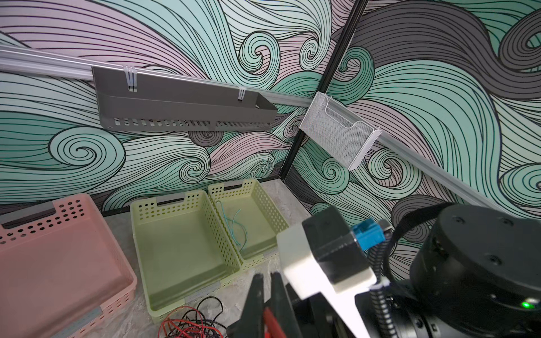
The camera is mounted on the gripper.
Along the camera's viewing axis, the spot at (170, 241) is 0.56 m out.
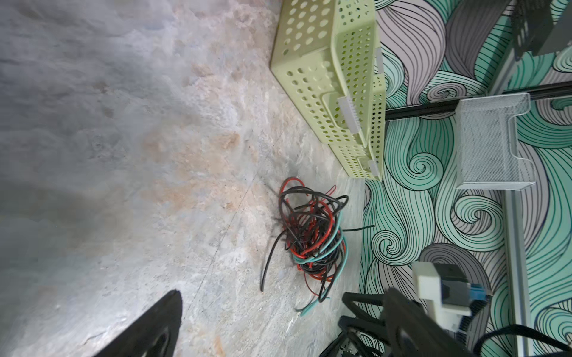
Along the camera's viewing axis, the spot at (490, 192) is 0.64 m out.
